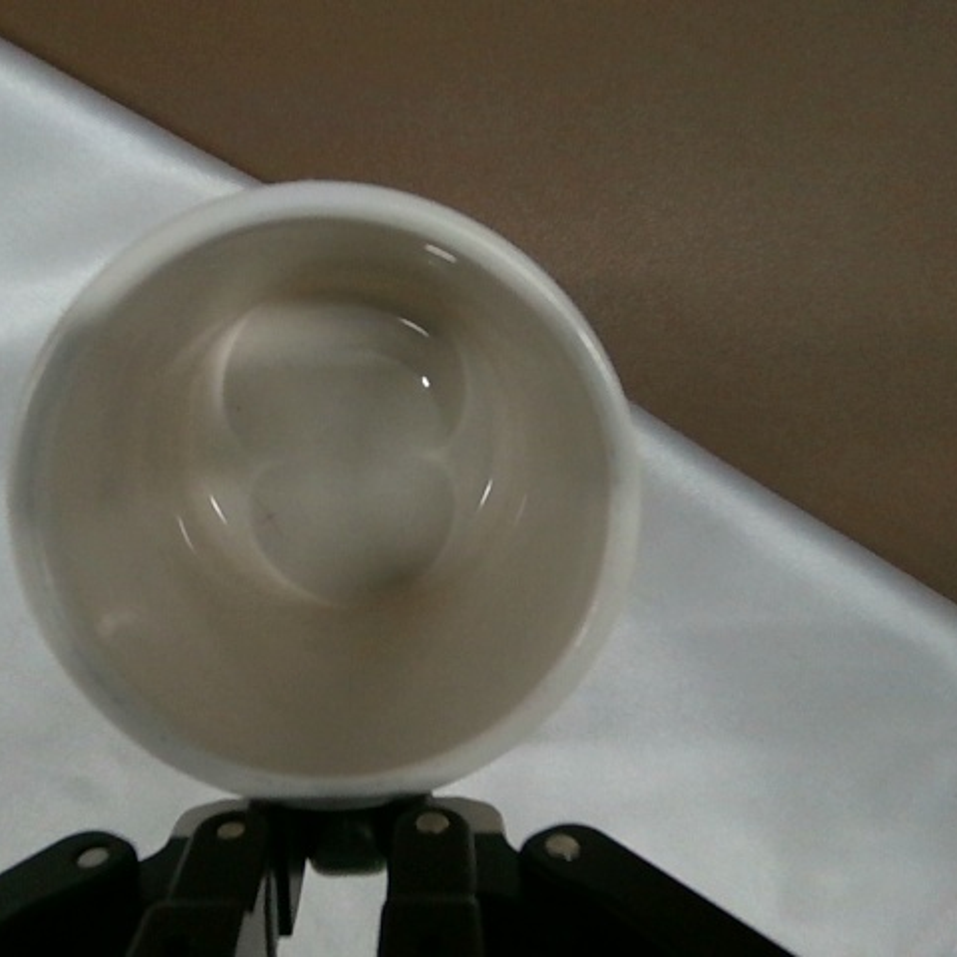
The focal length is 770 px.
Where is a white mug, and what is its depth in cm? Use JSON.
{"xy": [327, 473], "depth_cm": 18.8}
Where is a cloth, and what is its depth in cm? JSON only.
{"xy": [798, 728], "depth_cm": 21.6}
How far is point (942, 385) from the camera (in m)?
0.202
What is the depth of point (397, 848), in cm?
11.2
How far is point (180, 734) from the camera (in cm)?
12.6
